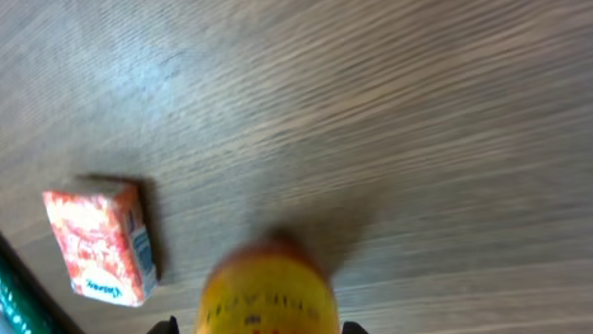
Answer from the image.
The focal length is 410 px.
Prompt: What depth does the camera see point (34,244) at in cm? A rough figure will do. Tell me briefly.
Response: The camera is 28 centimetres from point (34,244).

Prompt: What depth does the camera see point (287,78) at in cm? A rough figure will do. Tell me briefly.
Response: The camera is 19 centimetres from point (287,78).

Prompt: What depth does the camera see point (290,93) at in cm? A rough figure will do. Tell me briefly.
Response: The camera is 19 centimetres from point (290,93).

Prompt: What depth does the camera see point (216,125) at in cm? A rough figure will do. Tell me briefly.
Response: The camera is 21 centimetres from point (216,125).

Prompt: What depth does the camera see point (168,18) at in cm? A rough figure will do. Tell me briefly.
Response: The camera is 19 centimetres from point (168,18).

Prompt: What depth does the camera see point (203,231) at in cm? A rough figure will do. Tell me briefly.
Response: The camera is 23 centimetres from point (203,231).

